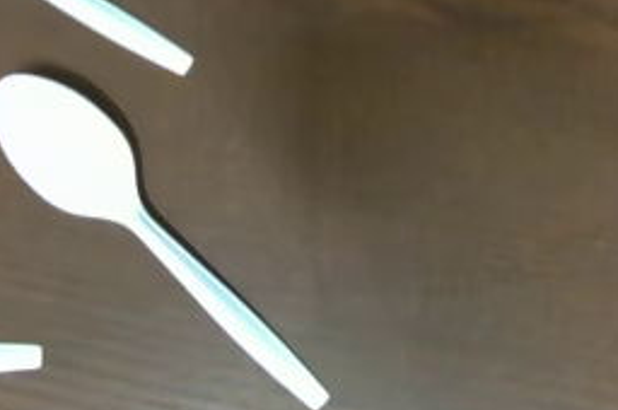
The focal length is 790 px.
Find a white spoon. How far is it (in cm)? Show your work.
Position in the image: (66, 145)
Edges: (0, 82), (322, 404)
Size in the image = √((322 − 0)² + (404 − 82)²) = 455 px
Physical size ≈ 17.4 cm
Depth = focal length × physical size / size in the image = 790 × 17.4 / 455 = 30.2 cm
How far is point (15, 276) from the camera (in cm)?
29.4
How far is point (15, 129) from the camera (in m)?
0.296
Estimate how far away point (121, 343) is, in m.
0.295
